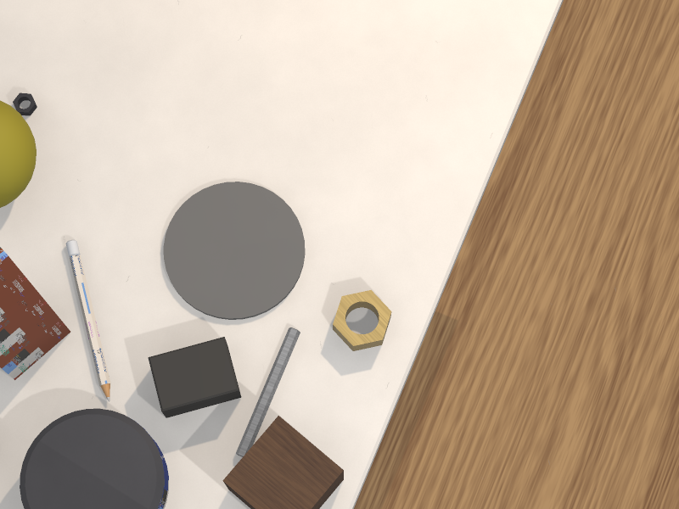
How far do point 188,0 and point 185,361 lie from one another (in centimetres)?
24.8

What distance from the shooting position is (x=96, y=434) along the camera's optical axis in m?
0.921

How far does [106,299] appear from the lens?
97.7 centimetres

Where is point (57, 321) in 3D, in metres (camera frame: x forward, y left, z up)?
(0.933, 0.169, -0.040)

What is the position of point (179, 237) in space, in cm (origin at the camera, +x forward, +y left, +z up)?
(98.3, 10.1, 1.1)

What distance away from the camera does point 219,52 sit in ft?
3.343

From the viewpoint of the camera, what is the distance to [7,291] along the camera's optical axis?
0.829 m

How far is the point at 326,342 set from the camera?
0.970 metres

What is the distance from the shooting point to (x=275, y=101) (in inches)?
39.77

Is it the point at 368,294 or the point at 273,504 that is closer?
the point at 273,504

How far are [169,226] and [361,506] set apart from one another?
0.754 meters

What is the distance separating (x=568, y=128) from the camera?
1776mm

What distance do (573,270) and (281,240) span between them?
0.809 metres

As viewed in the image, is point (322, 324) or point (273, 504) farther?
point (322, 324)

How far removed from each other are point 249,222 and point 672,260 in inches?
34.05

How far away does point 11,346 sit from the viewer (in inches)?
35.70

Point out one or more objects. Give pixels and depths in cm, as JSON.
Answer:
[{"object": "nut", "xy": [361, 302], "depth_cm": 96.2}, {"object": "block", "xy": [283, 472], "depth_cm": 90.0}]

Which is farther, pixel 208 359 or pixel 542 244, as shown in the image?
pixel 542 244
